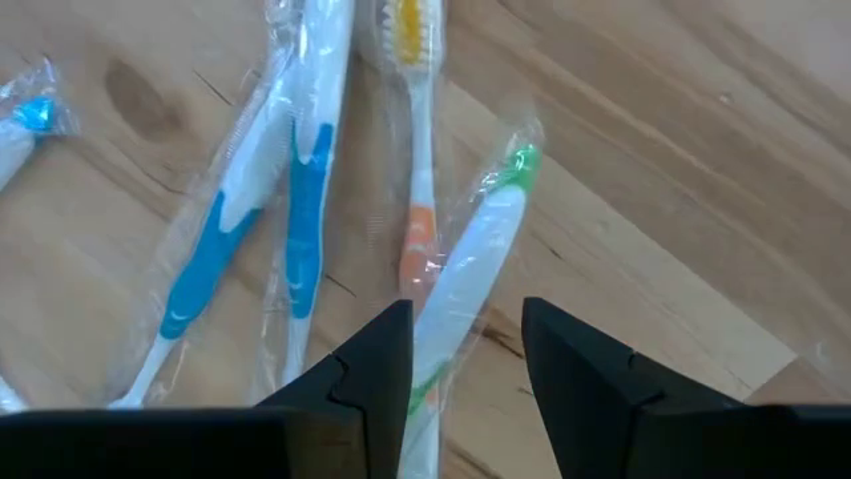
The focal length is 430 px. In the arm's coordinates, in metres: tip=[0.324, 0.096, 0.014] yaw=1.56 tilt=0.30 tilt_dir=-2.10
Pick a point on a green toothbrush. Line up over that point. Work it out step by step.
Green toothbrush: at (472, 266)
Going straight down, the gripper lands at: (486, 287)
Offset right in the image: about -0.005 m
Offset up in the image: about 0.006 m
Image right, in the arm's axes = (cos(yaw), sin(yaw)) = (cos(1.56), sin(1.56)) = (0.011, 1.000)
Image up, in the arm's axes = (-sin(yaw), cos(yaw)) = (-1.000, 0.011)
Move = offset right * image right + offset up * image up = -0.005 * (0.011, 1.000) + 0.006 * (-1.000, 0.011) = (-0.006, -0.005) m
New position = tip + move = (0.324, 0.096) + (-0.006, -0.005) = (0.318, 0.091) m
Distance to move = sqrt((-0.006)^2 + (-0.005)^2) = 0.008 m
Lined up before moving (within 0.02 m)? 0.008 < 0.02, so yes
